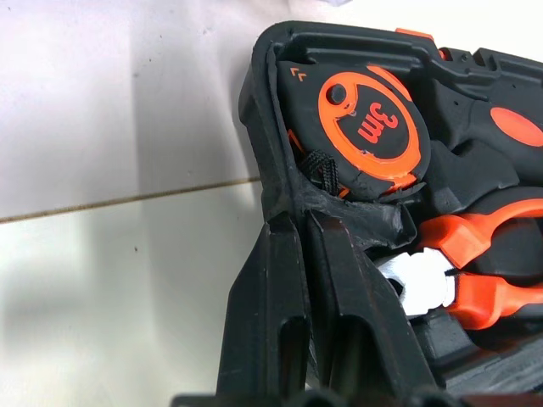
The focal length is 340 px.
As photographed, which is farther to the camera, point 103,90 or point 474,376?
point 103,90

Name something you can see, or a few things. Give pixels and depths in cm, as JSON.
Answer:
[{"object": "round orange-and-black tape measure", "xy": [369, 126], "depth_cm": 11.6}]

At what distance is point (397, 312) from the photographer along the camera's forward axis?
0.061 m

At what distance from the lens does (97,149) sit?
0.117 meters

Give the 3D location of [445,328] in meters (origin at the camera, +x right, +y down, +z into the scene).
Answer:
(0.055, 0.039, 0.105)

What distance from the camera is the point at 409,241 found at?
0.361 feet

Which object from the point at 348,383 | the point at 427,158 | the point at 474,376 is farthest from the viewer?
the point at 427,158

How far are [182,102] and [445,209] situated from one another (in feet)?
0.350

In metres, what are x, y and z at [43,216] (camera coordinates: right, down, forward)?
(-0.074, 0.004, 0.107)

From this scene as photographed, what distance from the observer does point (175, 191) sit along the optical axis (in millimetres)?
121

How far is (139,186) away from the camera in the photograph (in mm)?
118

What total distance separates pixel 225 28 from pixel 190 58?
0.075 ft

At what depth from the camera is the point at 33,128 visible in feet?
0.367

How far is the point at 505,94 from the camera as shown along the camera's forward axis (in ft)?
0.506

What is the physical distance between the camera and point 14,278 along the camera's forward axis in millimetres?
100

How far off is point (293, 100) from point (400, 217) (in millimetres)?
53

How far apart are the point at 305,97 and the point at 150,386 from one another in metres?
0.106

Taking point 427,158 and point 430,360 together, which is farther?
point 427,158
